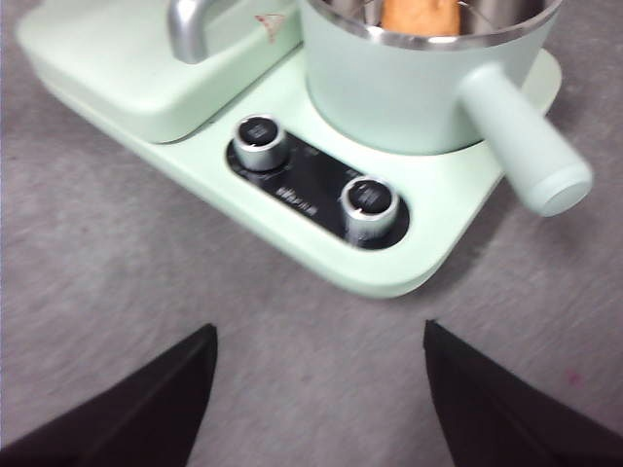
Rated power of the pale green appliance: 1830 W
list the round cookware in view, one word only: Pot
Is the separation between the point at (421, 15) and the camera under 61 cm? yes
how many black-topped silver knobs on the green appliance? Two knobs
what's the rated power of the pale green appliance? 1830 W
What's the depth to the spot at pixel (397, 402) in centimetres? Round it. roughly 26 cm
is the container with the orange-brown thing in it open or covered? Open
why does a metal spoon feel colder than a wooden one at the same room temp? Metal conducts heat away from your hand faster than wood does.
